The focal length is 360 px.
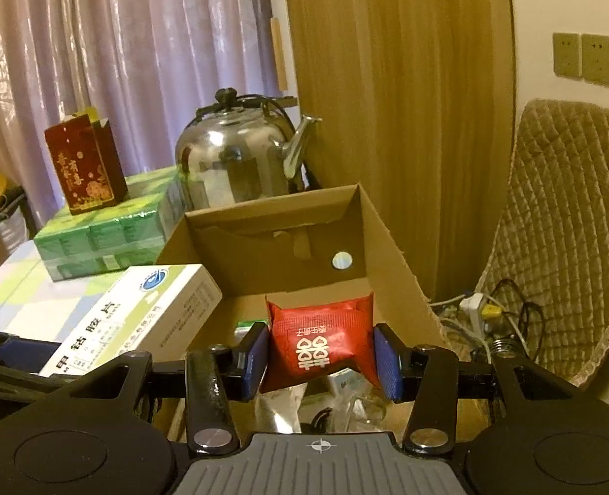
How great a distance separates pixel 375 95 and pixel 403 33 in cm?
12.6

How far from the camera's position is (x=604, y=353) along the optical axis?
0.404m

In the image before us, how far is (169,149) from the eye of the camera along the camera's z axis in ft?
4.476

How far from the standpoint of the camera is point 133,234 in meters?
0.524

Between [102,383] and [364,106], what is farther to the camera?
[364,106]

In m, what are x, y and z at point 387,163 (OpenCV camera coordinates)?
(0.153, -0.155, 0.665)

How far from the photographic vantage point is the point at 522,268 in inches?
25.22

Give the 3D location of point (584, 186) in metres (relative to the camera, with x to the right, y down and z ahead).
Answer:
(0.407, -0.089, 0.424)

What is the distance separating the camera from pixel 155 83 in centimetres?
124.0

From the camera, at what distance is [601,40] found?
341 millimetres

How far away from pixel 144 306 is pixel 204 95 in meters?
1.317

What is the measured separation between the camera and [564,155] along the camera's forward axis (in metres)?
0.457

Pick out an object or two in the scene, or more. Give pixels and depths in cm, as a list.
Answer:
- red sachet [321, 341]: 13.0 cm

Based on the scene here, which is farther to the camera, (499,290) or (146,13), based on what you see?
(146,13)

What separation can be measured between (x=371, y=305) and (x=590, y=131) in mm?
488

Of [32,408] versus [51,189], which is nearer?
[32,408]

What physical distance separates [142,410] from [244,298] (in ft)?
1.236

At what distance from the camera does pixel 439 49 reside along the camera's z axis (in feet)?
1.834
